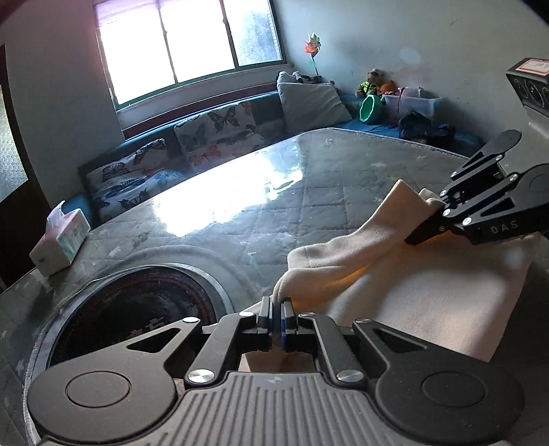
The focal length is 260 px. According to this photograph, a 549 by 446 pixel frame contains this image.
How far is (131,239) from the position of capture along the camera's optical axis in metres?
0.350

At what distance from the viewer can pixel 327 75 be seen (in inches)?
89.40

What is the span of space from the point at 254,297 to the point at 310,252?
2.68 inches

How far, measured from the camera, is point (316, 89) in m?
1.958

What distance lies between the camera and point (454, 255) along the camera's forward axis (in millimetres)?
177

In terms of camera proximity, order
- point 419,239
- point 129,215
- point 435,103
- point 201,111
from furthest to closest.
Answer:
point 201,111, point 435,103, point 129,215, point 419,239

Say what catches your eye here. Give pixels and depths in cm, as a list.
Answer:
- tissue box (62, 240): 31.3 cm
- cream garment (405, 295): 16.7 cm
- round black hotplate (137, 305): 23.5 cm

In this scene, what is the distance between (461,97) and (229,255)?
207.1cm

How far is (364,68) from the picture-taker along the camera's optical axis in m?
1.878

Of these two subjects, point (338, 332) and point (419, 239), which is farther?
point (419, 239)

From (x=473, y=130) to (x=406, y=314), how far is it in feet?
6.699

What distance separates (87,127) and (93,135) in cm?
8.5

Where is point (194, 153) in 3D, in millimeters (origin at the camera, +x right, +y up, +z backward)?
(-573, 609, -1647)

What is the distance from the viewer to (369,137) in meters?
0.526

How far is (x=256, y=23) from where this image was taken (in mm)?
2222

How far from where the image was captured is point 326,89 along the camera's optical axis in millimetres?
1993

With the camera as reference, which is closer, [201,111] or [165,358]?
[165,358]

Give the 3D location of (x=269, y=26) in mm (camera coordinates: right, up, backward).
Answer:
(-83, 2637, -2311)
